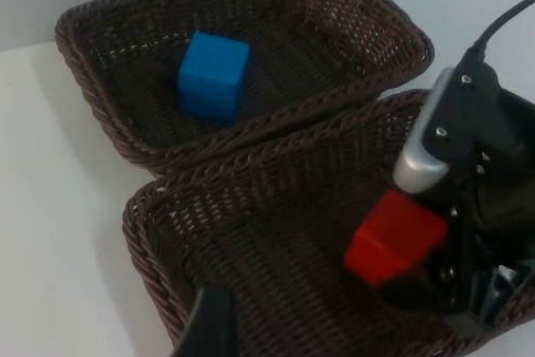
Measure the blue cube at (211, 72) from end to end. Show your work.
Real span ≈ 6.8 cm
Edge pixels: (202, 116), (219, 37)
Span in the image = √((219 - 202)² + (116 - 37)²) = 81 px
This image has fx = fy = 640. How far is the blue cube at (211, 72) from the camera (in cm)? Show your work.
Distance from the camera = focal length × real span / span in the image = 640 × 6.8 / 81 = 53.7 cm
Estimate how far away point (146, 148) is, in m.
0.472
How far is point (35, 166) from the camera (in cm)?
54.6
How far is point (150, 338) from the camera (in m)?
0.458
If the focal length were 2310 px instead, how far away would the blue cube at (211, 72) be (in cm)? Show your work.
Distance from the camera = focal length × real span / span in the image = 2310 × 6.8 / 81 = 193.9 cm
